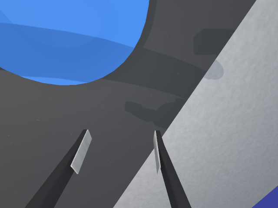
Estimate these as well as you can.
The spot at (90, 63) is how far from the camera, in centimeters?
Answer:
15.0
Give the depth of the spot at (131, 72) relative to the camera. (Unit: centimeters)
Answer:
17.9
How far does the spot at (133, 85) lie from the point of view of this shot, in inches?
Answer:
7.4
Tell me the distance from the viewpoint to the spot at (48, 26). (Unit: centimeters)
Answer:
13.4
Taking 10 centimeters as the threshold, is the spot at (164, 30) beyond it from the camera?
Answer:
Yes.
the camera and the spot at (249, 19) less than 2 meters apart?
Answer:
Yes.
